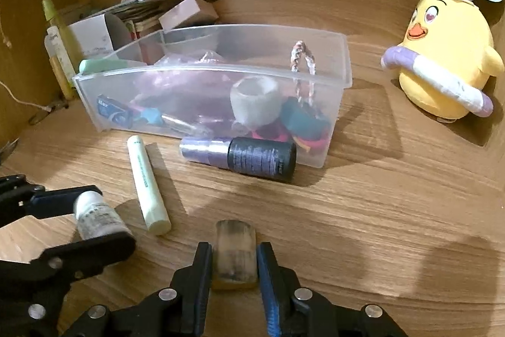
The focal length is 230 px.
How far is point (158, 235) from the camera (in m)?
0.146
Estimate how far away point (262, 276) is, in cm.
10.0
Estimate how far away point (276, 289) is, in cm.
8.2
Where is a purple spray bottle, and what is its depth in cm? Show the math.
Position in the image: (240, 157)
Edges: (235, 172), (239, 137)
Size in pixels = √((239 − 235)² + (172 − 137)²) = 35 px
Actual size ≈ 2.5 cm
Distance = focal length × actual size / size in pixels = 230 × 2.5 / 35 = 16.4 cm
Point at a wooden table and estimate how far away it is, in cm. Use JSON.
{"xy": [368, 214], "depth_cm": 13.8}
